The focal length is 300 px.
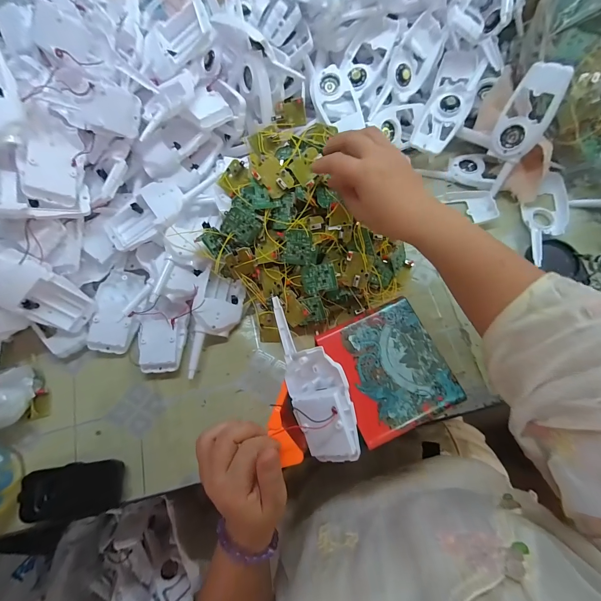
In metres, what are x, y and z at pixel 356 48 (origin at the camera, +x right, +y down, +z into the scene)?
(0.083, -0.371, 0.442)

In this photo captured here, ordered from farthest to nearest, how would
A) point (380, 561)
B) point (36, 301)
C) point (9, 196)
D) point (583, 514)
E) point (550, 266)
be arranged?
point (550, 266) → point (36, 301) → point (9, 196) → point (380, 561) → point (583, 514)

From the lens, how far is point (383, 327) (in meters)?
0.312

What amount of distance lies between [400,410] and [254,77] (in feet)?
1.441

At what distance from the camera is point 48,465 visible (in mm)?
371

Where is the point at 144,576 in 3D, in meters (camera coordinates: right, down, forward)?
(-0.293, 0.518, 0.564)

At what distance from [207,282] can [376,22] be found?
437mm

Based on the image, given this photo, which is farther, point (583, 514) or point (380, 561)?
point (380, 561)

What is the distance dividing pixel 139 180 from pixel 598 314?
0.540 meters

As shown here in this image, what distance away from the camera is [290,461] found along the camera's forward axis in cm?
29.1

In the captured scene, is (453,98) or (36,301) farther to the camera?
(453,98)

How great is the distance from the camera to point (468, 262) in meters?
0.263

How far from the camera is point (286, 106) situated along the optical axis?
412mm

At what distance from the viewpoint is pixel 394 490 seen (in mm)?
342

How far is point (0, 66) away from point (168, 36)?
187 mm

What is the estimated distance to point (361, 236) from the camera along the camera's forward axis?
14.22 inches

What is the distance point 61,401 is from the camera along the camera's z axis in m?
0.400

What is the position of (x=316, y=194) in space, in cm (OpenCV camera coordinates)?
(2.0, -12.8, 36.2)

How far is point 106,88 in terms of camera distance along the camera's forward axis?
1.166 feet

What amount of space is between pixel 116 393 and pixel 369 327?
338mm

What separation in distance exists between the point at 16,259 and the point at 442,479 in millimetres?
553

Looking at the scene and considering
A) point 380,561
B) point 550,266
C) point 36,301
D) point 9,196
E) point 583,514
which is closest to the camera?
point 583,514

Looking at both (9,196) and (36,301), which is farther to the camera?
(36,301)
